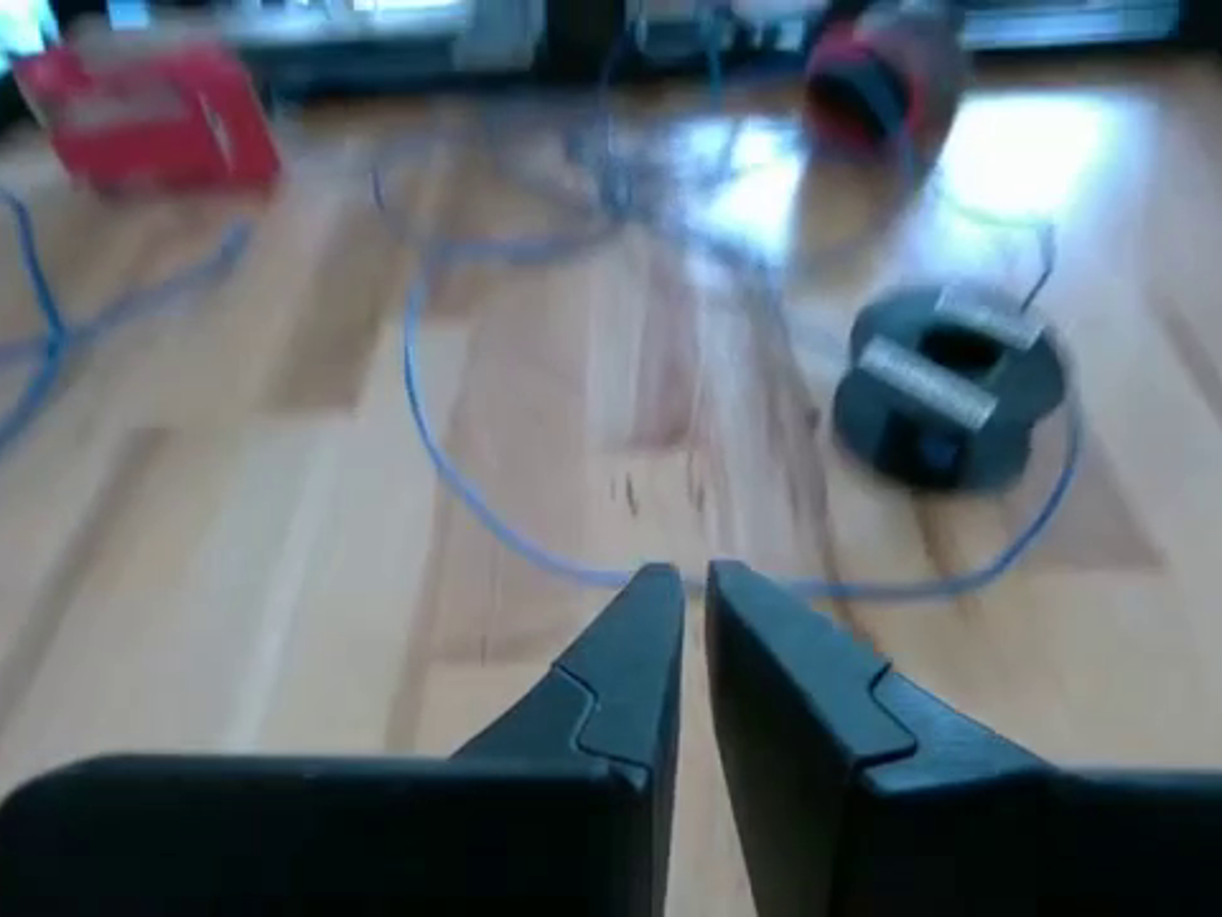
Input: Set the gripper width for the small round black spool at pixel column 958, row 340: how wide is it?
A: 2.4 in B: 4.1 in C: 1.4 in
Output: A
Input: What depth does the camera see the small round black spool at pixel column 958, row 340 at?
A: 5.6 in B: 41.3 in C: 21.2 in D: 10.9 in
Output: D
